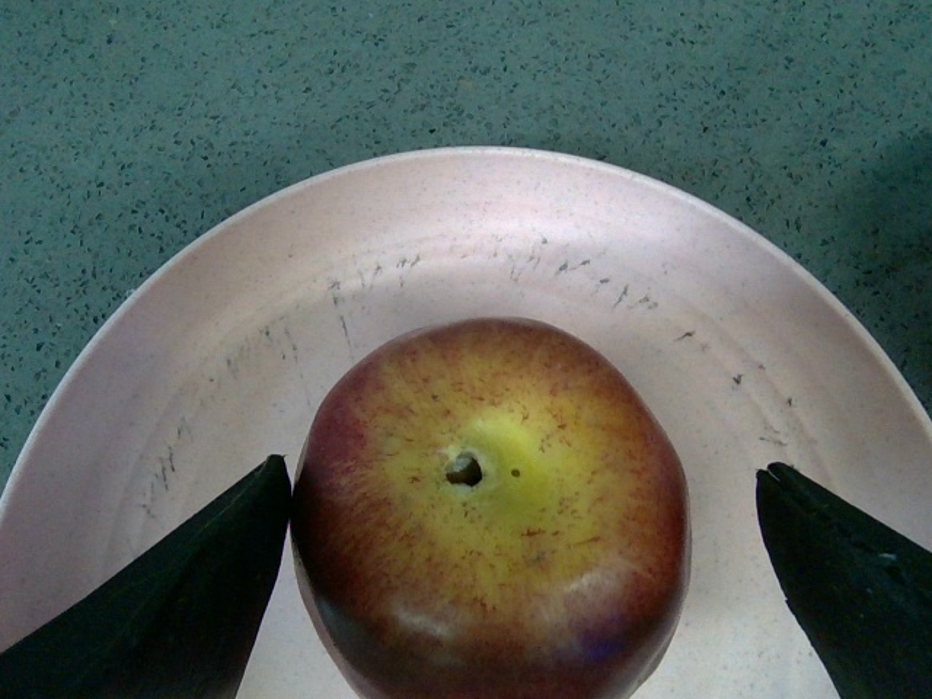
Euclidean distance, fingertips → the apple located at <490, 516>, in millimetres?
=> 17
